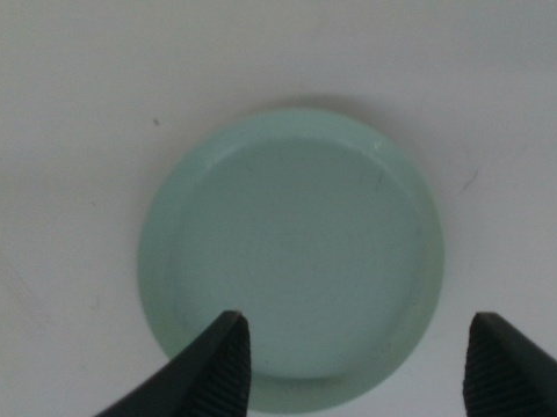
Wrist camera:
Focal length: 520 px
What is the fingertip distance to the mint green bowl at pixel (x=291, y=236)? About 210 millimeters
